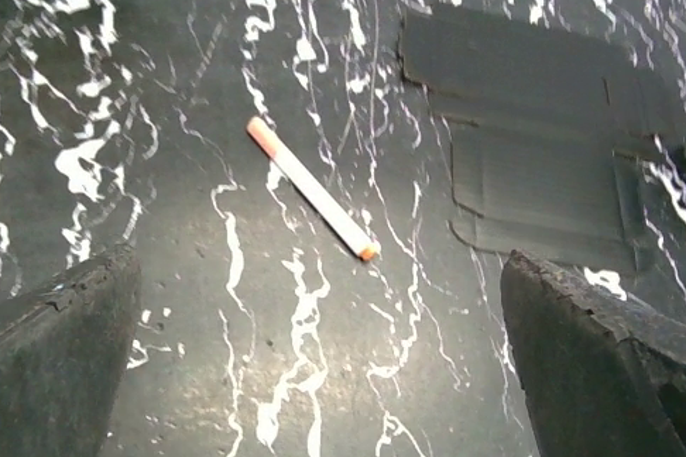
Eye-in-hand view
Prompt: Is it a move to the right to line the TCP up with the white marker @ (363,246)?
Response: yep

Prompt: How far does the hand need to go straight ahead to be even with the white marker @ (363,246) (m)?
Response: 0.141

